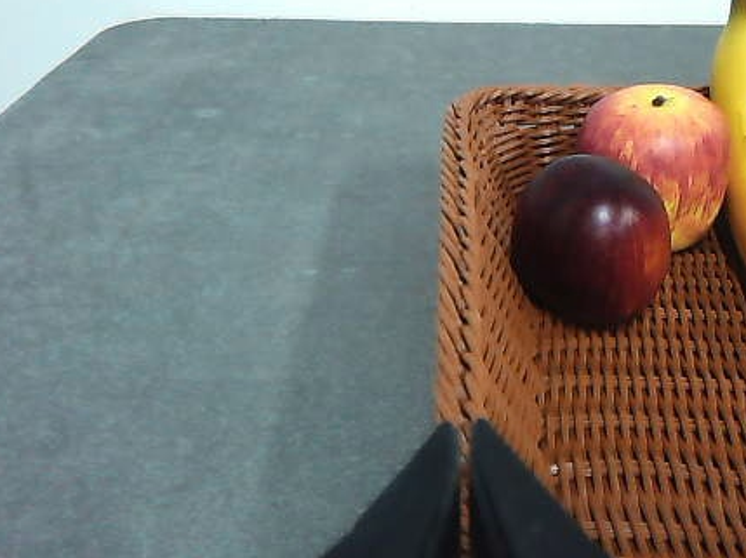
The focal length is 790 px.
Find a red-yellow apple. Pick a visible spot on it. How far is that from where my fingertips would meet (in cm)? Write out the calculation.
Where the fingertips would meet: pixel (471, 444), depth: about 12.3 cm
Red-yellow apple: pixel (658, 127), depth: about 34.0 cm
Ahead = object depth - fingertip depth = 34.0 - 12.3 = 21.7 cm
Right of the fingertips: about 8.2 cm
Down from the fingertips: about -8.4 cm
Distance = sqrt(ahead^2 + right^2 + down^2) = sqrt(21.7^2 + 8.2^2 + (-8.4)^2) = 24.7 cm
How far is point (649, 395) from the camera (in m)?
0.29
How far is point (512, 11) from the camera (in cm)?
70.0
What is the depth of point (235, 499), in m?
0.26
